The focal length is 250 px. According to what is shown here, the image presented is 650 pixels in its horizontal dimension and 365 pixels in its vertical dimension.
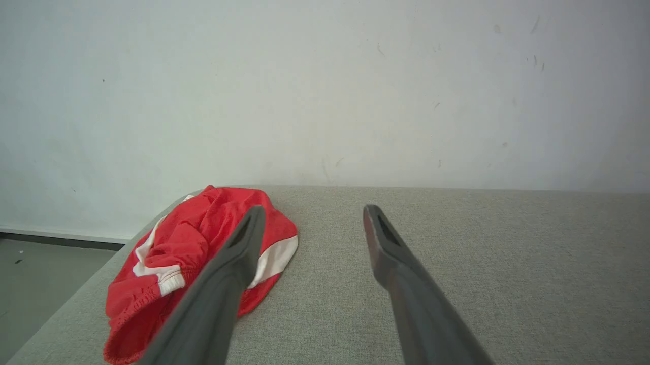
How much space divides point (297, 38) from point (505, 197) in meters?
0.452

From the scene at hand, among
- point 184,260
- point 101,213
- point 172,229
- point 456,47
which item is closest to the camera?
point 184,260

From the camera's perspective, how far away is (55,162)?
70.8 centimetres

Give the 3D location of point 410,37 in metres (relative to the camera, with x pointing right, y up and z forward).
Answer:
(0.157, 0.247, 0.445)

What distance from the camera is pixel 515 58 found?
0.439 m

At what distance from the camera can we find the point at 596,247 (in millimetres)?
274

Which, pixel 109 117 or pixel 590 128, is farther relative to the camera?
pixel 109 117

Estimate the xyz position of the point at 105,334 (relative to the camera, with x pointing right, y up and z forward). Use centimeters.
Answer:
(-23.7, -17.5, 25.8)

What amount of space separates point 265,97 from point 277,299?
1.347 feet

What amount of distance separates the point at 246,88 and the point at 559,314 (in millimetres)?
585

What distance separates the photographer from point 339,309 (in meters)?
0.249

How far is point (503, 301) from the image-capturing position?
234 millimetres

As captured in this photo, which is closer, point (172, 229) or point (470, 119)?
point (172, 229)

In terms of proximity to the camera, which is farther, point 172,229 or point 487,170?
point 487,170

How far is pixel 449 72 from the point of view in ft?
1.530

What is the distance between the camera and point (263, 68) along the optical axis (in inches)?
19.87

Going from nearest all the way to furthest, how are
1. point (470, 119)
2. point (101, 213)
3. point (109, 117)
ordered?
point (470, 119), point (109, 117), point (101, 213)

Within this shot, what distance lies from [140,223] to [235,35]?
2.257 feet

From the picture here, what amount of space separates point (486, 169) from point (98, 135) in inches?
38.14

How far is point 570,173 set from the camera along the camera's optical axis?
537 millimetres

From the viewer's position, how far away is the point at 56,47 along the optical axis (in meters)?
0.527

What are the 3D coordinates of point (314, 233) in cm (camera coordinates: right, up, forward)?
(-1.3, -8.4, 35.6)

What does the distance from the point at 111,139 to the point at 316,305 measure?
0.704 m
